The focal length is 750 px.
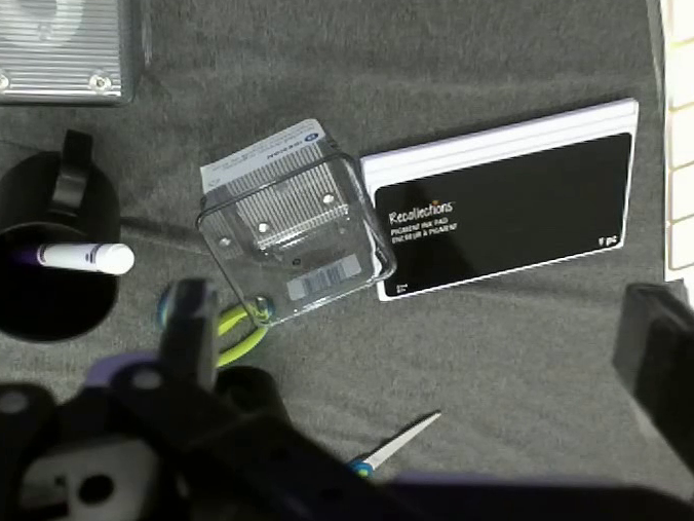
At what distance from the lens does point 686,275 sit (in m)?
0.649

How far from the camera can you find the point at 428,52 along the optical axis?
496 mm

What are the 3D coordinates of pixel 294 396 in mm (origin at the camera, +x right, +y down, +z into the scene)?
(-46, 116, 651)

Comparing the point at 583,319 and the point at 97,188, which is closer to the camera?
the point at 97,188

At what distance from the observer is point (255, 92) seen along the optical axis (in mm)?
487

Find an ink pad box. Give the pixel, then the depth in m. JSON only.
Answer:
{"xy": [501, 209], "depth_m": 0.560}

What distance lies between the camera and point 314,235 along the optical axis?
49.2 centimetres

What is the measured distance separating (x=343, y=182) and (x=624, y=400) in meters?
0.416

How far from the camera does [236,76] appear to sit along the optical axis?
0.477 metres

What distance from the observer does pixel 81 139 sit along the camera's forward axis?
0.455m

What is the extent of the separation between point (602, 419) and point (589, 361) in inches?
3.45

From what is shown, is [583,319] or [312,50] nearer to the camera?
[312,50]

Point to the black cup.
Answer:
(41,276)

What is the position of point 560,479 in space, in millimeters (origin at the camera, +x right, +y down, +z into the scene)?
(213, 220, 793)

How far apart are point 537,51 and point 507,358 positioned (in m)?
0.277

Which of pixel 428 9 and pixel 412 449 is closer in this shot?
pixel 428 9

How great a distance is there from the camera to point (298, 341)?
616mm

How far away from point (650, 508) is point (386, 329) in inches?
20.87

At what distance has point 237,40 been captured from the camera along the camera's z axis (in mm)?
463
